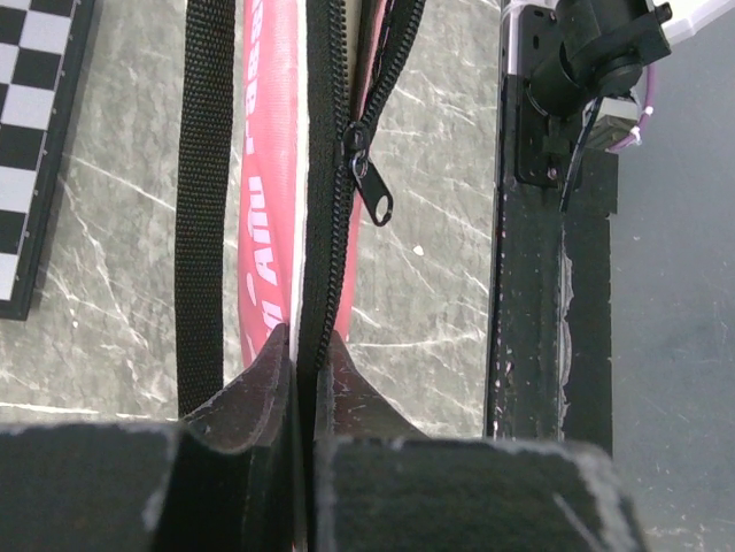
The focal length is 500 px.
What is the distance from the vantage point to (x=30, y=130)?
39.2 cm

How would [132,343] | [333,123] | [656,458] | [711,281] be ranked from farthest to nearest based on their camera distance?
[711,281] > [656,458] > [132,343] > [333,123]

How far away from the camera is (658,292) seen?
0.517m

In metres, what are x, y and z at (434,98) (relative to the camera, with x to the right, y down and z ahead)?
(0.066, -0.178, 0.504)

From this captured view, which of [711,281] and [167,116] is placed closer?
[167,116]

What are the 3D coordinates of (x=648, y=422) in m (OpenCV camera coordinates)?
(0.268, 0.140, 0.489)

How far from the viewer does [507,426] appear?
1.506 feet

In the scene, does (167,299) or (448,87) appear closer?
(167,299)

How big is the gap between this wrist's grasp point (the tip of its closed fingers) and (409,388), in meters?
0.313

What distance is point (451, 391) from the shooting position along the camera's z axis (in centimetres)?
45.5

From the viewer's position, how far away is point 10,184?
38.1 cm

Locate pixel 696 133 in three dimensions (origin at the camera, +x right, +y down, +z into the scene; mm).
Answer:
(360, -156, 566)

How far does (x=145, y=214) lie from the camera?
0.420 m

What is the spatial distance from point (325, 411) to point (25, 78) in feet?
1.516

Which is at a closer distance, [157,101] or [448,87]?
[157,101]

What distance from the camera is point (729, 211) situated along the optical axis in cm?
55.7

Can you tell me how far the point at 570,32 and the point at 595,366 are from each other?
0.978 feet

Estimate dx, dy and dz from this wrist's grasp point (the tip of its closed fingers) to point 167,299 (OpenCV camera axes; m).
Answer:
(-0.155, 0.002, 0.264)

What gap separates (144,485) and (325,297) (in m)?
0.085

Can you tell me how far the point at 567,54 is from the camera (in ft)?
1.393

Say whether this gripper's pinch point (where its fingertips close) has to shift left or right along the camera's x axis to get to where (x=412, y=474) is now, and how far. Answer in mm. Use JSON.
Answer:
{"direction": "right", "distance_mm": 19}

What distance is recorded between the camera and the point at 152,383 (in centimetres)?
39.8

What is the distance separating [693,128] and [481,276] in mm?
309

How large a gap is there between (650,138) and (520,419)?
1.097 ft

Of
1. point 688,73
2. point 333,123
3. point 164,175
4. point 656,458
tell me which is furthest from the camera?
point 688,73

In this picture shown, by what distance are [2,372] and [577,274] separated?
1.697 ft

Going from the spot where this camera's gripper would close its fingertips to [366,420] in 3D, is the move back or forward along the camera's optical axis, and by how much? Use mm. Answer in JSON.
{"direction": "back", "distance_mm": 67}
